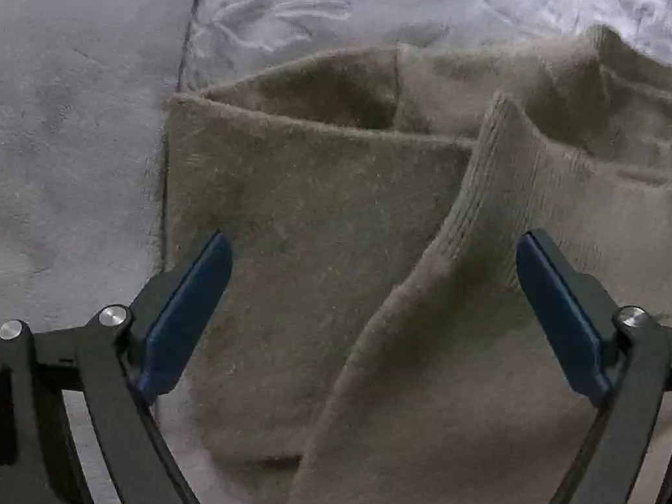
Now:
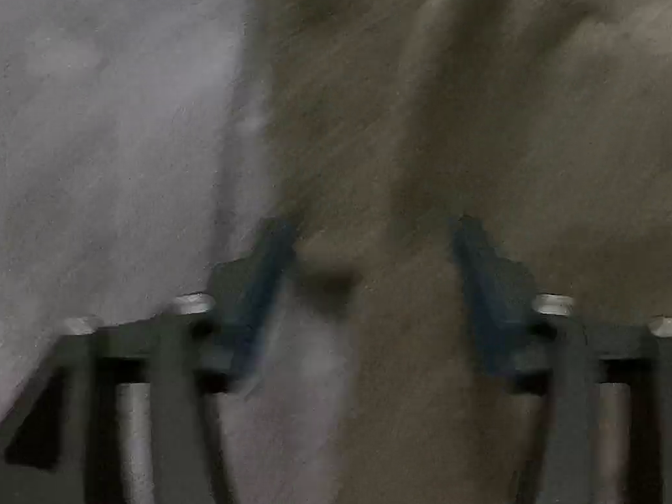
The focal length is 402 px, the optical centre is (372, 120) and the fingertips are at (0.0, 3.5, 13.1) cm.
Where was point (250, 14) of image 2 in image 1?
[157, 238]
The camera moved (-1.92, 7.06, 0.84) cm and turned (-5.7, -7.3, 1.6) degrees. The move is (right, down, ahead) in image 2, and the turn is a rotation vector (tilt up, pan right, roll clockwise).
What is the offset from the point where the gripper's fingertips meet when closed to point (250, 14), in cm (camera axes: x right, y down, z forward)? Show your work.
Match in image 1: (157, 238)
Lens distortion: too large to triangulate
Depth by eye ≈ 13.8 cm
Right of the camera ≈ -4.4 cm
Down from the camera ≈ -3.8 cm
Offset = (right, down, depth) − fingertips = (-4.4, -3.8, 13.8) − (0.0, 3.5, 13.1) = (-4.4, -7.3, 0.7) cm
Would closing now pinch that exact spot? no
